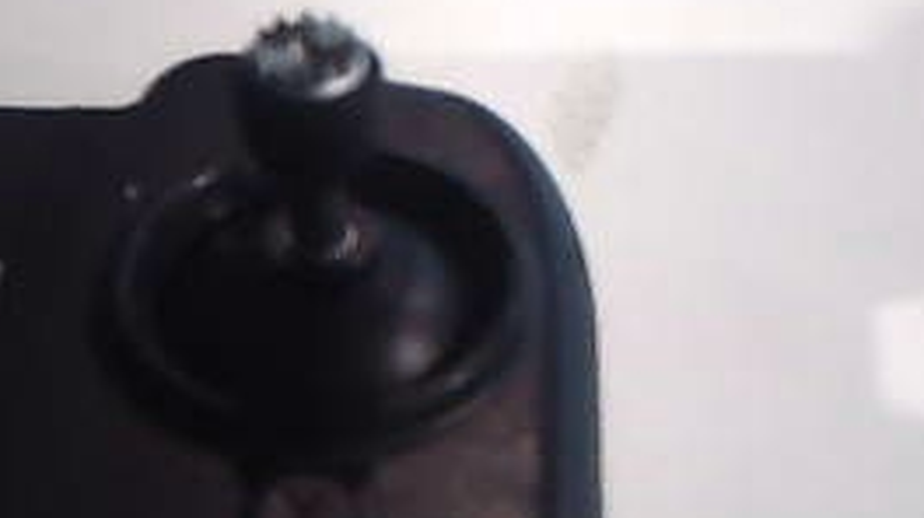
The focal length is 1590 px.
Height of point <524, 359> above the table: 4 centimetres
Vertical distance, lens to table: 13 centimetres
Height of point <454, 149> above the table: 4 centimetres
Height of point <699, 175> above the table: 0 centimetres
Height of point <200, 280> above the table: 4 centimetres
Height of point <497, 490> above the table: 5 centimetres
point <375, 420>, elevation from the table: 5 centimetres
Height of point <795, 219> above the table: 0 centimetres
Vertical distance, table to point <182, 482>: 5 centimetres
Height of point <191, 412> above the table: 5 centimetres
